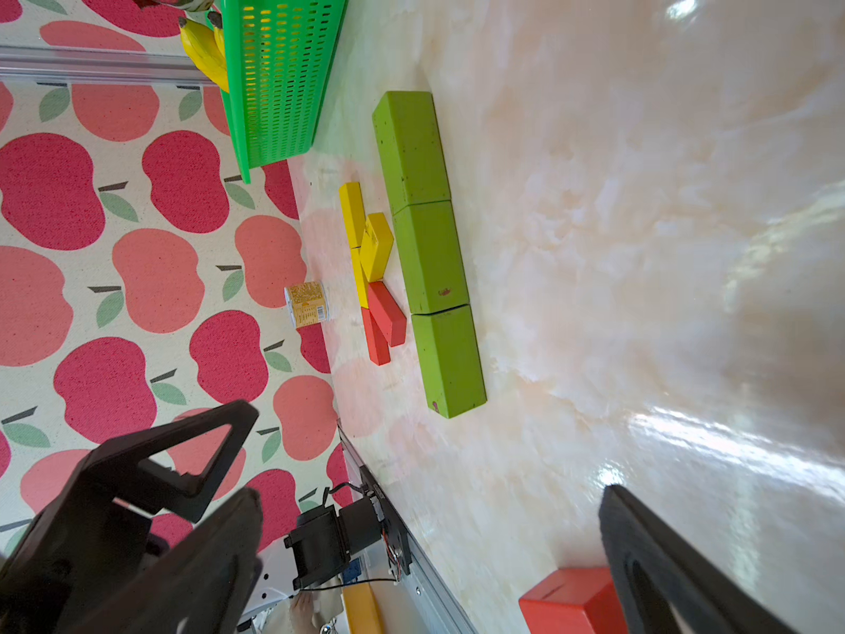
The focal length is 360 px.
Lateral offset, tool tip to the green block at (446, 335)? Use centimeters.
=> 1.2 centimeters right
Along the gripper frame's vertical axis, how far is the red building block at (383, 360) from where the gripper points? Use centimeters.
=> 12.9 centimeters down
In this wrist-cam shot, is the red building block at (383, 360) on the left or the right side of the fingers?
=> left
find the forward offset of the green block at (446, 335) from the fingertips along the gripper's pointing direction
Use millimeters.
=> 122 millimeters
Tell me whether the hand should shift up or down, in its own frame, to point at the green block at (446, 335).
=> down
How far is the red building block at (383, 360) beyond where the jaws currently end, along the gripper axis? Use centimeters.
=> 25.5 centimeters
